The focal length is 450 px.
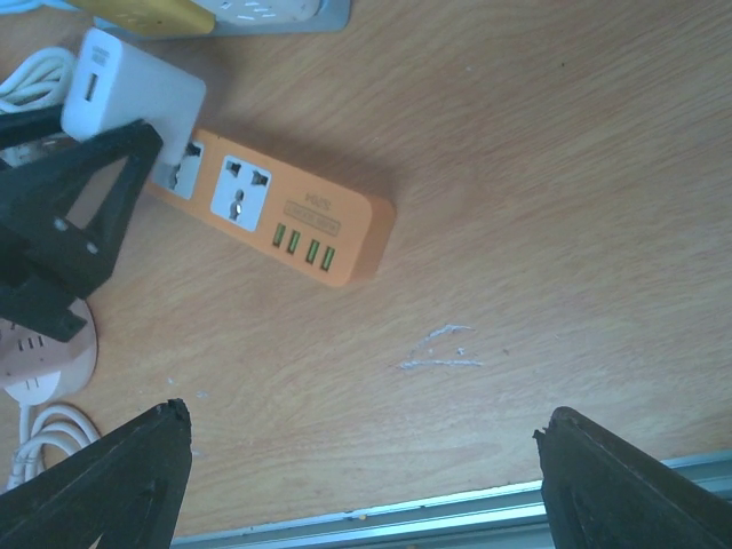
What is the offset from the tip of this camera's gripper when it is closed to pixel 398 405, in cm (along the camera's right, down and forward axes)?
(2.0, 4.2, 15.7)

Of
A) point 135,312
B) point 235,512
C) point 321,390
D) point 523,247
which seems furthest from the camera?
point 135,312

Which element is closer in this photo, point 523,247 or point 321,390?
point 523,247

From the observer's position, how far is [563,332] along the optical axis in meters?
0.21

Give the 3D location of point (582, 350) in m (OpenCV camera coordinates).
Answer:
(0.104, 0.037, 0.211)

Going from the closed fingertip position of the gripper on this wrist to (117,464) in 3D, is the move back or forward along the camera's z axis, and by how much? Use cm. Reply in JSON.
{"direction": "back", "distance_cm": 2.7}

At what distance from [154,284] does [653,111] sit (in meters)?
0.31

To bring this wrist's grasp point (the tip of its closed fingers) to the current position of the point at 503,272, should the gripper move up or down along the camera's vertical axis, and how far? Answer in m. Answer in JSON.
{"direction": "up", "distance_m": 0.033}

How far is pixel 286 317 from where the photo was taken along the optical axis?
27.8 cm

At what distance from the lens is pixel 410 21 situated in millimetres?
229

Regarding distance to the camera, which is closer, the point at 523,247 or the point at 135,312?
the point at 523,247

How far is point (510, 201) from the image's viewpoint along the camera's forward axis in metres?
0.22

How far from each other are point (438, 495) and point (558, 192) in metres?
0.17

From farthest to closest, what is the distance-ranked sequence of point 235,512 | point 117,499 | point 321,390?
point 235,512 > point 321,390 > point 117,499

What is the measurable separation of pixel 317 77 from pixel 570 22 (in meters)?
0.13

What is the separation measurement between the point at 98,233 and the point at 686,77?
0.27 m

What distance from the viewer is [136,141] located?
21.2cm

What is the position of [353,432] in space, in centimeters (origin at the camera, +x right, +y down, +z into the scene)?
(-0.5, 9.6, 26.6)

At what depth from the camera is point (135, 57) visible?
19.9 cm

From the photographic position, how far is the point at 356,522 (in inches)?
10.69

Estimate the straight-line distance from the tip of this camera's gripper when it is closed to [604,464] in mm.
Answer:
45

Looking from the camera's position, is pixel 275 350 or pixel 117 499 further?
pixel 275 350

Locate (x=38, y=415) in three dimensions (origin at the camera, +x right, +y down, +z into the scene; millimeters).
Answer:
(-287, 128, 394)

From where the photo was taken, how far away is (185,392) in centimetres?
31.9

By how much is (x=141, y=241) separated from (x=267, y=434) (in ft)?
0.54

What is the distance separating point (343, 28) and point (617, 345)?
213 mm

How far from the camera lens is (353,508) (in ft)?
0.89
